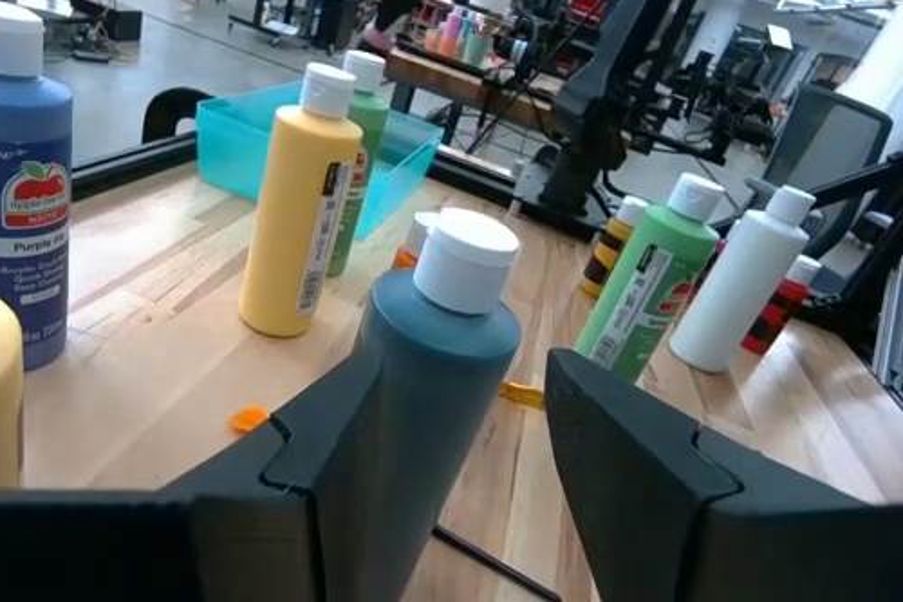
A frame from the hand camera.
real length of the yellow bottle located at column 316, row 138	0.17 m
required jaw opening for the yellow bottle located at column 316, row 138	0.05 m
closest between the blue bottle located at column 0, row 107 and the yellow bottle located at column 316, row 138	the blue bottle
